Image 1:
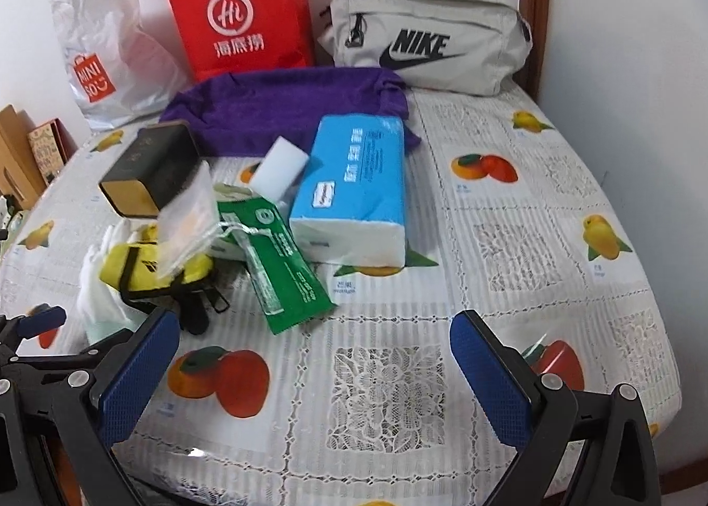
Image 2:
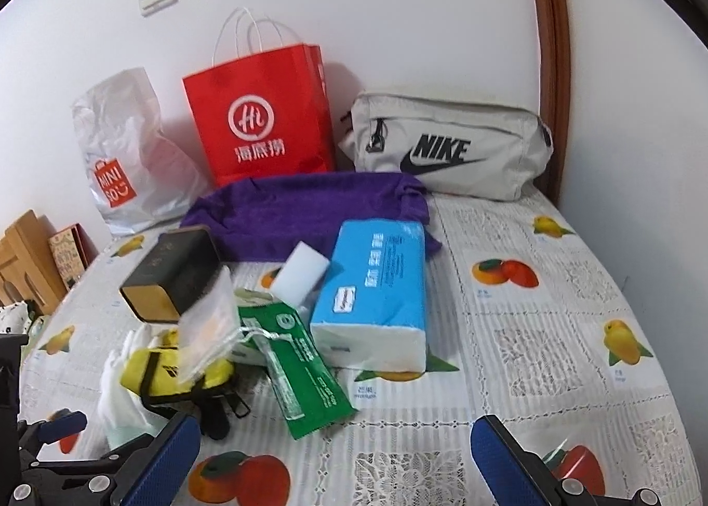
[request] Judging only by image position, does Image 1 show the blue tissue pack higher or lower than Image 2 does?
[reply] higher
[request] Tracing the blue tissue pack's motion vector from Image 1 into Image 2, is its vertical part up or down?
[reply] down
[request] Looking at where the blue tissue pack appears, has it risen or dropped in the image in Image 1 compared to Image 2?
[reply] risen
